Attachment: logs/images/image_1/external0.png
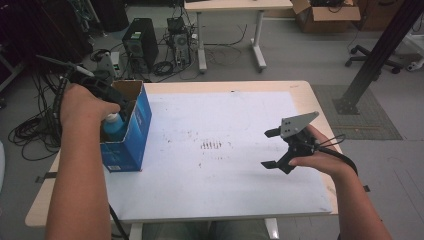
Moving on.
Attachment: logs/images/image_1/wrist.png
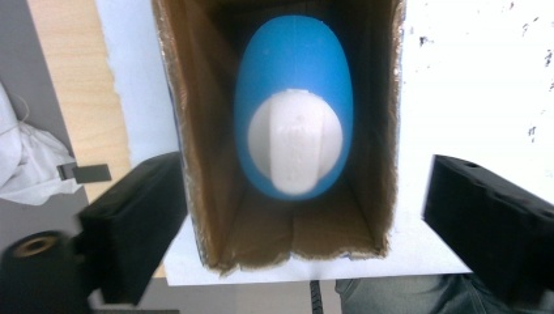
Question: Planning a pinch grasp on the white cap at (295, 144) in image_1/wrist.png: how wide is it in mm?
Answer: 31 millimeters

